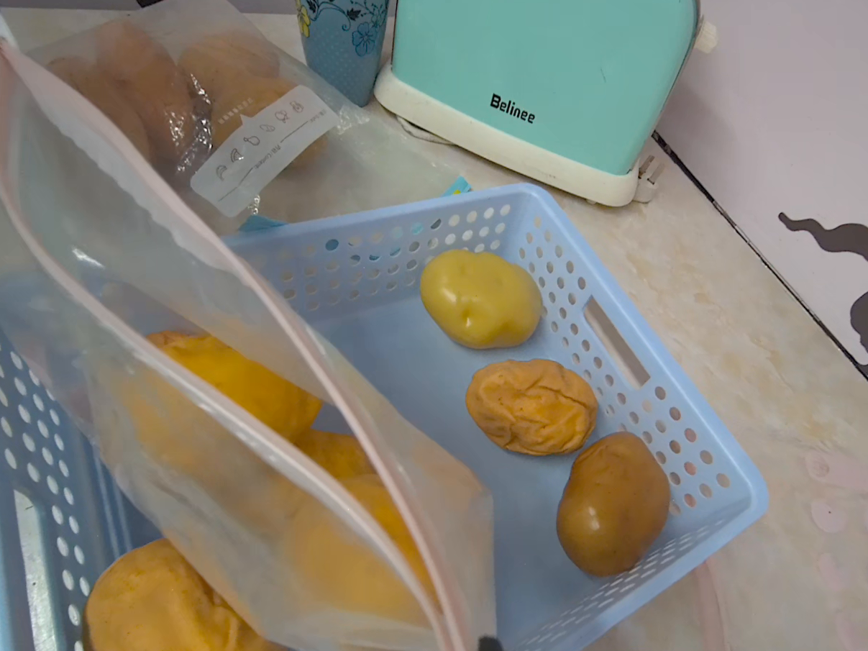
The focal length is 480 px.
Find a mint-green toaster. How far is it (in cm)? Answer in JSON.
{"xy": [531, 71], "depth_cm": 41.6}
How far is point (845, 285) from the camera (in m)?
0.503
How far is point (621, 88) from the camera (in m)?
0.408
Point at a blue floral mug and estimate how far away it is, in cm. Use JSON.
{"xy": [330, 29], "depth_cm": 40.9}
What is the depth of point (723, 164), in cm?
57.1
